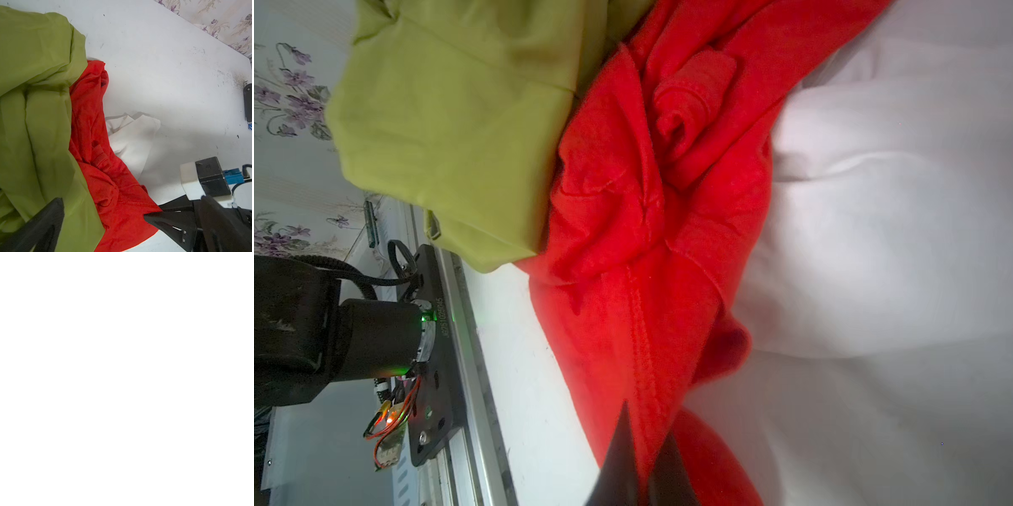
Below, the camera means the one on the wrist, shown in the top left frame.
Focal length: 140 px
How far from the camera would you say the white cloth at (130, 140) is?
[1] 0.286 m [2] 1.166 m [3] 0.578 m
[1]
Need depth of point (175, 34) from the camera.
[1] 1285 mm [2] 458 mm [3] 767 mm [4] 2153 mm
[2]
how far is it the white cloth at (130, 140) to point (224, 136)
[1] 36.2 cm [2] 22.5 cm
[1]
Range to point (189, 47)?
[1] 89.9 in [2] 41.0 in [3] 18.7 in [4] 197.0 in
[3]
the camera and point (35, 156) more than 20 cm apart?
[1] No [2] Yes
[1]
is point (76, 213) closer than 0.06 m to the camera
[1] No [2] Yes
[1]
